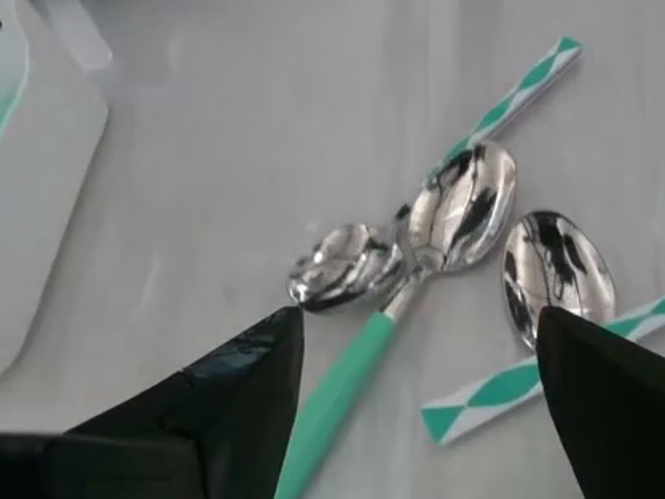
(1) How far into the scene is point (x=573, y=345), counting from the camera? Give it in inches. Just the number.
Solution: 3.4
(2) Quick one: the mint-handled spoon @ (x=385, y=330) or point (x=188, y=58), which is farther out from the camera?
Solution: point (x=188, y=58)
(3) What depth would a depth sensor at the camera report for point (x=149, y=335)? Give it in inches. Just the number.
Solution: 9.6
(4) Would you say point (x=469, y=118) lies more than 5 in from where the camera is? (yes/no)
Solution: yes
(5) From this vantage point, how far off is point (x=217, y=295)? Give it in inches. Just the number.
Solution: 9.6
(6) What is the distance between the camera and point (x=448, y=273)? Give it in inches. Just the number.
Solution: 8.4
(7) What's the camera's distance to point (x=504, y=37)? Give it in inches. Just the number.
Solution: 10.2
